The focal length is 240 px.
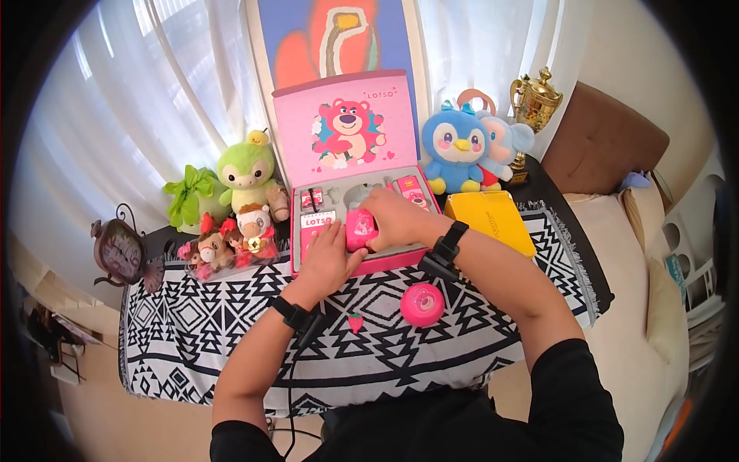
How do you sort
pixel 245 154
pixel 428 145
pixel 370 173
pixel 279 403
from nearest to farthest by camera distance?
pixel 279 403 → pixel 245 154 → pixel 428 145 → pixel 370 173

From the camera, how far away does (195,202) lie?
452 millimetres

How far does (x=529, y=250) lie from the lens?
1.376 ft

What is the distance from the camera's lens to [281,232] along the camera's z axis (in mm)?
558

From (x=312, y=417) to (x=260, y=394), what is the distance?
2.949ft

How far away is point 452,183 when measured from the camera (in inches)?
21.31

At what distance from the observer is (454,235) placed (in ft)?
1.068

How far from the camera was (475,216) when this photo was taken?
1.552 ft

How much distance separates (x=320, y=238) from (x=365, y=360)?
0.249 metres

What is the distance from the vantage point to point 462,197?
1.609 ft

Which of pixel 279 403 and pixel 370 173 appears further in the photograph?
pixel 370 173

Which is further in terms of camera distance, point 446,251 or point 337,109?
point 337,109

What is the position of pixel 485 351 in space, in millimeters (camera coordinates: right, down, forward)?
(228, 216, 389)

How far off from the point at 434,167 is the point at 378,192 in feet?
0.653

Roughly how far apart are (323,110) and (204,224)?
388mm

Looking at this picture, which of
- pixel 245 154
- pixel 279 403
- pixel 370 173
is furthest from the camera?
pixel 370 173

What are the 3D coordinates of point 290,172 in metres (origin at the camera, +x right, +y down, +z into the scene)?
(-0.193, -0.168, 0.541)

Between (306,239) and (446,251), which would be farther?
(306,239)

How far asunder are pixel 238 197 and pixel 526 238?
2.230ft

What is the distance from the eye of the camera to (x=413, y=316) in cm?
39.5

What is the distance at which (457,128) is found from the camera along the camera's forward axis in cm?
44.6

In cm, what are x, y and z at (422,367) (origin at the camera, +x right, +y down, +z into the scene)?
(9.8, 23.4, 38.6)

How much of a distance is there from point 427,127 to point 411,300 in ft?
1.241
